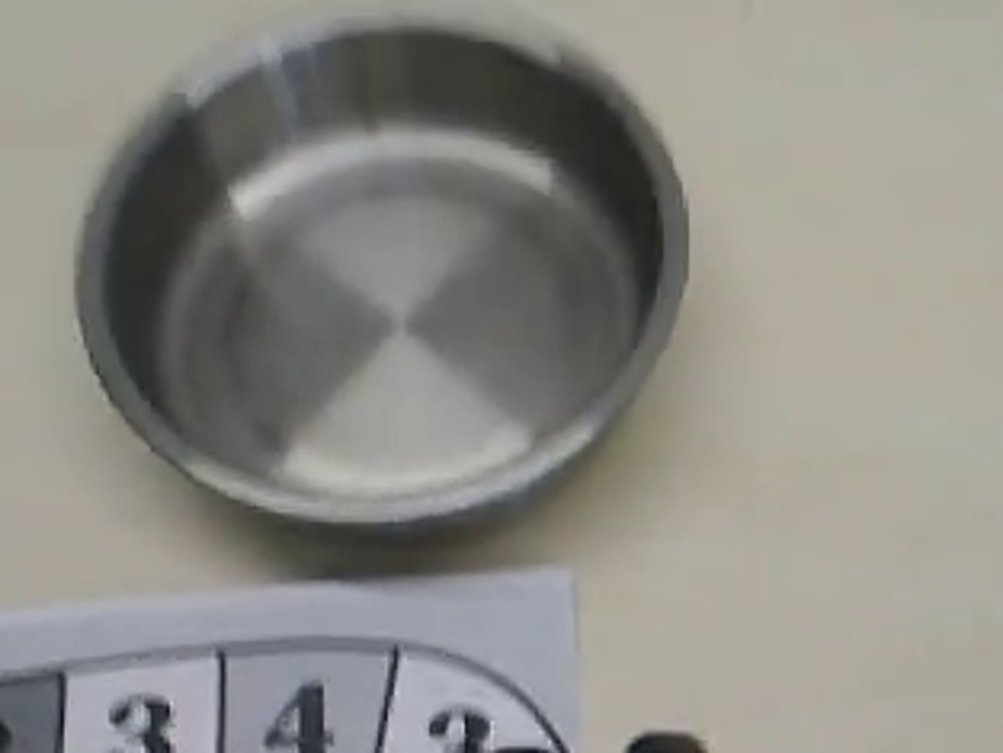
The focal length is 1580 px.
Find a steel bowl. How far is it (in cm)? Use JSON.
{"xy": [123, 270], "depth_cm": 47.6}
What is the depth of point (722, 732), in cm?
43.8
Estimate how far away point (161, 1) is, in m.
0.58
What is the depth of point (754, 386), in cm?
49.0
